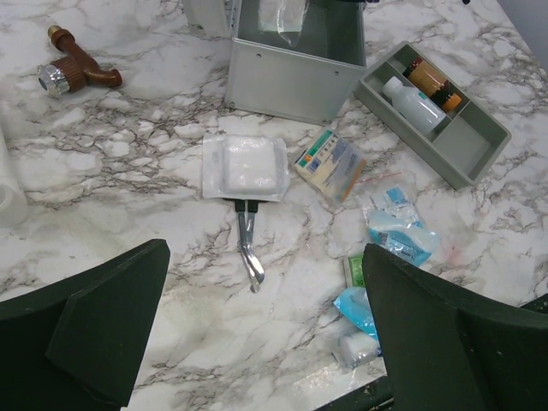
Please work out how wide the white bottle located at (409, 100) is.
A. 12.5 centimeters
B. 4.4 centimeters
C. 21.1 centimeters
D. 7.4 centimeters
B
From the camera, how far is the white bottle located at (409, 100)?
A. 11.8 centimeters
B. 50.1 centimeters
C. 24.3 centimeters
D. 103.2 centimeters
B
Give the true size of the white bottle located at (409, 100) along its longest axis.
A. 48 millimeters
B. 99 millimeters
B
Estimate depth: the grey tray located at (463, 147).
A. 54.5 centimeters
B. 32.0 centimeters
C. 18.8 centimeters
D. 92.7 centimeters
A
